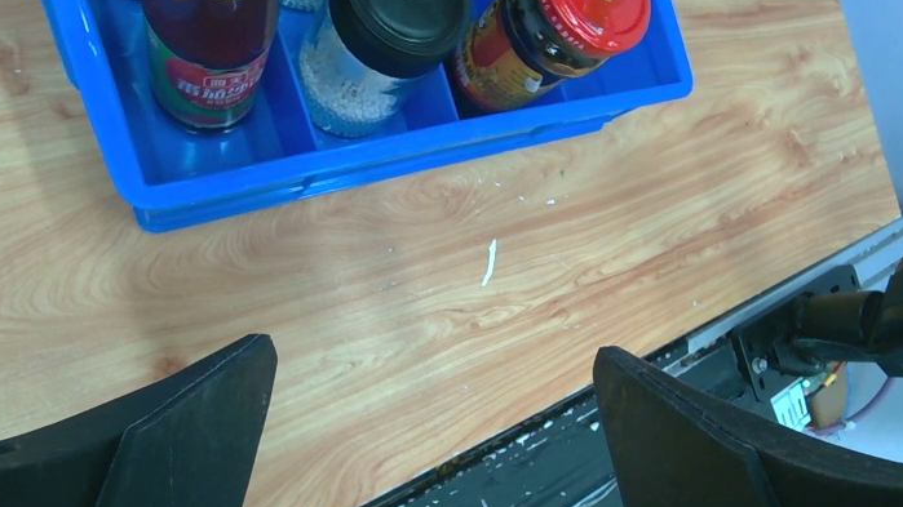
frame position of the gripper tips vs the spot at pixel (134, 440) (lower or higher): higher
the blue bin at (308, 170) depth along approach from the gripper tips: 11.3 cm
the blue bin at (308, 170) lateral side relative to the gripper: left
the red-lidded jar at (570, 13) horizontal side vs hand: right
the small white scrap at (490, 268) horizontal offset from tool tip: right: 3.7 cm
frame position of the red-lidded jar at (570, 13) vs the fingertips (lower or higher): higher
